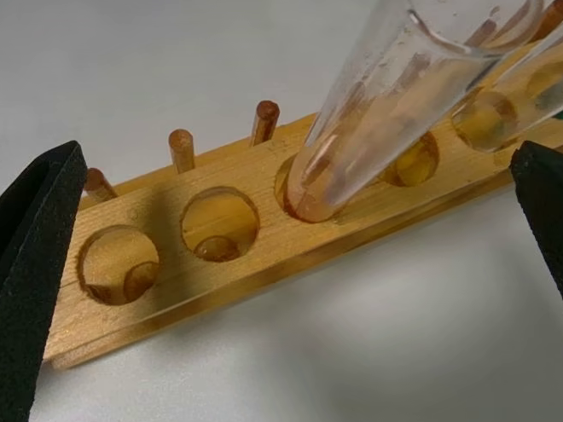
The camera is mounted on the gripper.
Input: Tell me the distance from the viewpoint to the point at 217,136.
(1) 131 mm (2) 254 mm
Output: 2
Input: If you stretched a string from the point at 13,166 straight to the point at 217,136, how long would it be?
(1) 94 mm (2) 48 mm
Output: 1
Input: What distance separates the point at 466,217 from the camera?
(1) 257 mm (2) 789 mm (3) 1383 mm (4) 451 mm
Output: 1
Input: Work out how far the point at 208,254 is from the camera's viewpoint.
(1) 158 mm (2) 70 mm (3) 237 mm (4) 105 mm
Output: 1
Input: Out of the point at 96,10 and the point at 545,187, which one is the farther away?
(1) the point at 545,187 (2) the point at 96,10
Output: 2
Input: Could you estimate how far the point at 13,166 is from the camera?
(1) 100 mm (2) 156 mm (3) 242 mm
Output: 3
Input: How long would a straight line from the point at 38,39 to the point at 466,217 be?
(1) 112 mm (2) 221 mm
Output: 2
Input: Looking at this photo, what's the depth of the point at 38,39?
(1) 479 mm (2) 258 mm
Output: 2
